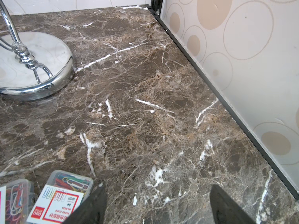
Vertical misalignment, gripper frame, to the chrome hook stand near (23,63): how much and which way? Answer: 6.3cm up
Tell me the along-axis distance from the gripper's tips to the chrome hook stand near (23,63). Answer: About 18.0cm
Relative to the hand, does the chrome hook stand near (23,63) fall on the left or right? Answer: Left
